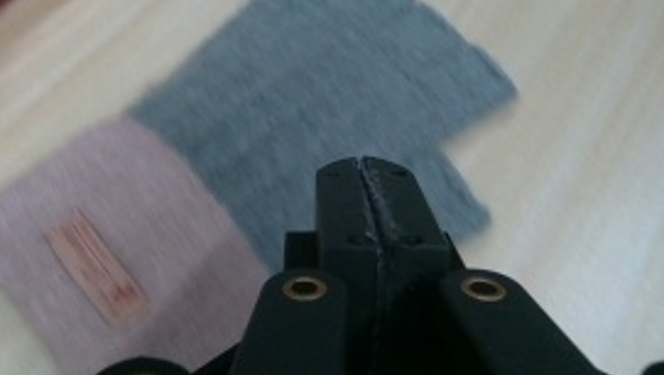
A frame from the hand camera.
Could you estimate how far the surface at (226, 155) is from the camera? 16.5 cm.
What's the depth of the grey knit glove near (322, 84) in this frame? 17.9 cm.
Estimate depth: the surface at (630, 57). 19.4 cm.
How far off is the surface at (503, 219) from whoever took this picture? 16.5 cm.
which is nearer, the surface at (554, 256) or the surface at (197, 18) The surface at (554, 256).
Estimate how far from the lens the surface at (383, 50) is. 18.6 cm.
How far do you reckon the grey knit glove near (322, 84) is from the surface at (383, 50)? 2.6 cm.
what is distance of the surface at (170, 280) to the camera 14.9 cm.
